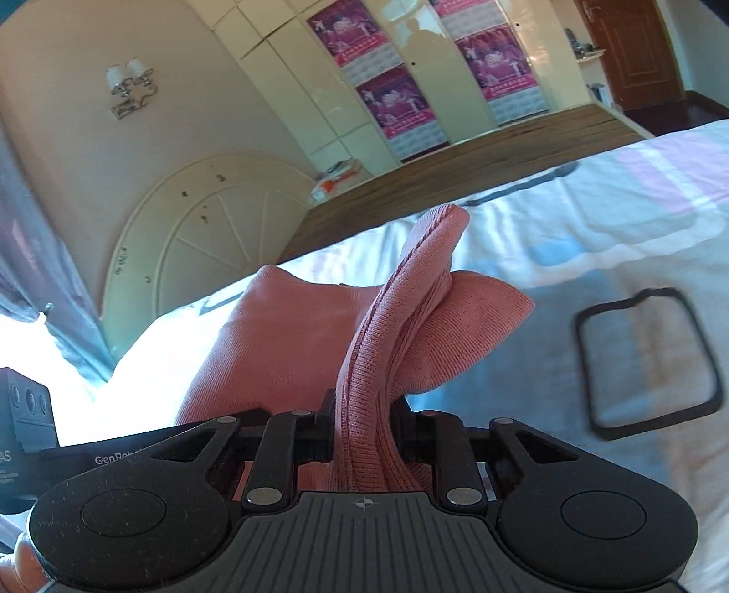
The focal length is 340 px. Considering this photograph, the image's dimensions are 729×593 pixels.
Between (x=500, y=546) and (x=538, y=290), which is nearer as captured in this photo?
(x=500, y=546)

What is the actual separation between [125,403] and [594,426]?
34.92 inches

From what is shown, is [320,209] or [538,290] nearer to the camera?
[538,290]

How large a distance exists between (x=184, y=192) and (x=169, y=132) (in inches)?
16.32

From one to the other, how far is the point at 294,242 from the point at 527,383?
5.974 ft

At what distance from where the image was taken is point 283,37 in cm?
170.5

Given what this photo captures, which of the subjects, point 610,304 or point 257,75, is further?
point 257,75

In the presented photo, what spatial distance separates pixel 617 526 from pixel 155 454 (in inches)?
3.90

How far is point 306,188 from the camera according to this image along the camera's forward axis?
7.444 feet

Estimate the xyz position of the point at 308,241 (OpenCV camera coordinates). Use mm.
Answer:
(-303, -402, 1794)

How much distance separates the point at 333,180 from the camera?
7.397 feet

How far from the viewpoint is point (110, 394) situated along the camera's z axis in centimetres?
73.8

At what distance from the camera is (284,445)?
0.246 ft

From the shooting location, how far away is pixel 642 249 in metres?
0.22

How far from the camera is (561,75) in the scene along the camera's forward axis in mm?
1525

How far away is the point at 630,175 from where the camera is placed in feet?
0.92

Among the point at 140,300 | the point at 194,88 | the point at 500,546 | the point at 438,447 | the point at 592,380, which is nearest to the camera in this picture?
the point at 500,546

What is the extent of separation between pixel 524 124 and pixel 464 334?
1825 mm

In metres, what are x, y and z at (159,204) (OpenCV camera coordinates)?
(-0.915, -0.496, 1.259)

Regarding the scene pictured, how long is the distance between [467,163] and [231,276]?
124.0 centimetres

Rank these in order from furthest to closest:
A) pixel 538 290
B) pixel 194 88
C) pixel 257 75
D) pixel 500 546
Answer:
pixel 257 75 > pixel 194 88 > pixel 538 290 > pixel 500 546

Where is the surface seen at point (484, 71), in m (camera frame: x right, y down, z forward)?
(0.763, -1.560, 1.672)

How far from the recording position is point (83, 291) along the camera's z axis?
860 mm
